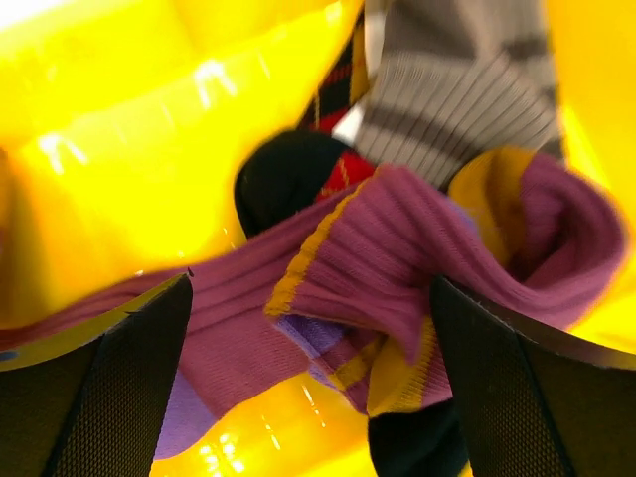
[INFO] point (334, 298) z-depth: 14.3cm
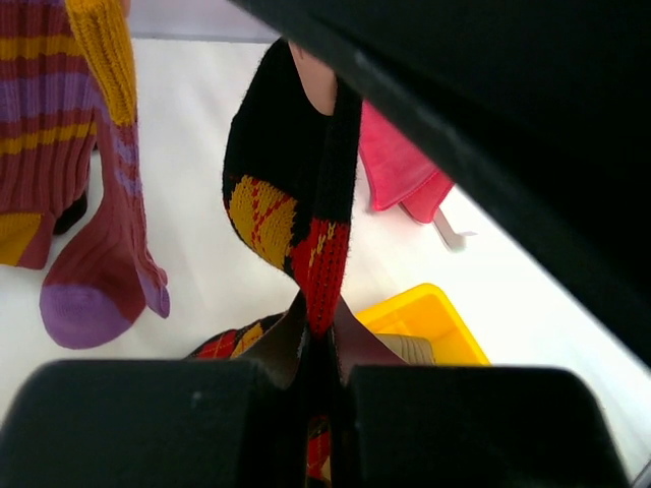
[INFO] point (296, 259) z-depth: 10.4cm
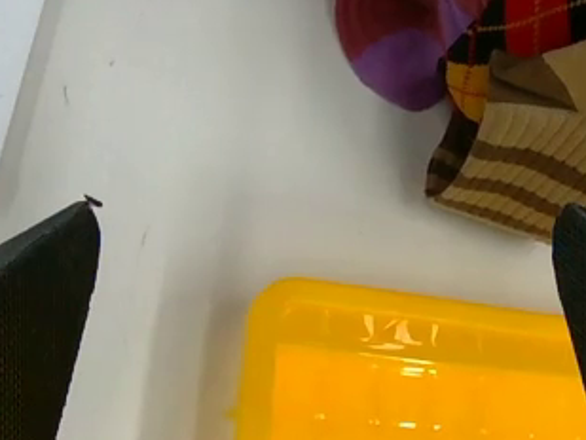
[INFO] point (374, 173) z-depth: 39.6cm
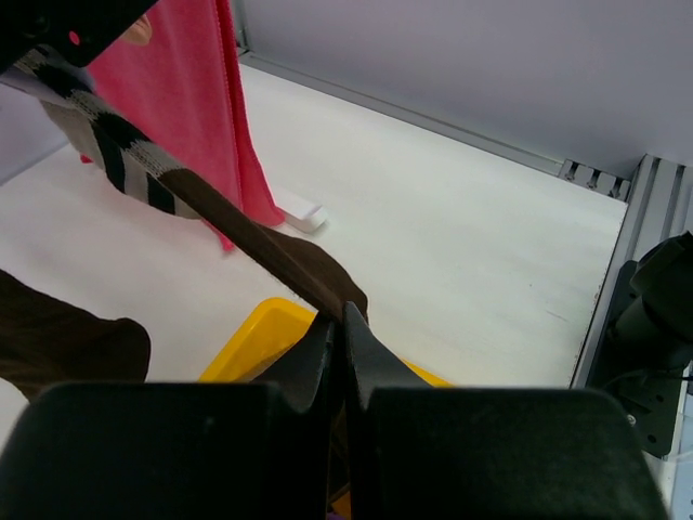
[INFO] point (396, 192) z-depth: 53.5cm
